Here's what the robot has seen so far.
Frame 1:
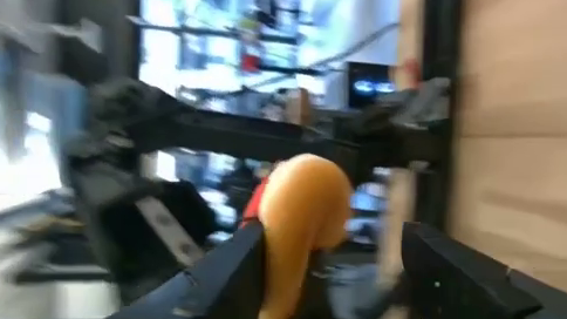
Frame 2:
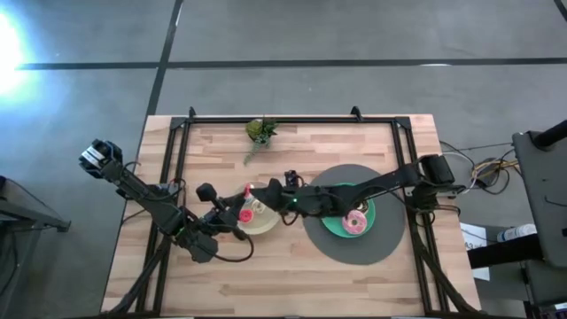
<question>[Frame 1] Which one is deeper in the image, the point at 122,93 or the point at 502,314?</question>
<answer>the point at 122,93</answer>
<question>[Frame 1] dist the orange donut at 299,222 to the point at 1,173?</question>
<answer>3.48m</answer>
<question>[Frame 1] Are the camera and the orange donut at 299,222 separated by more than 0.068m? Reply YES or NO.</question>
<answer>YES</answer>
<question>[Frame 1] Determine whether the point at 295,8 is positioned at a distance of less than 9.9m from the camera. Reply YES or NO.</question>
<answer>YES</answer>
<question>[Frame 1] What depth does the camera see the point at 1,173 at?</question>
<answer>2.90m</answer>
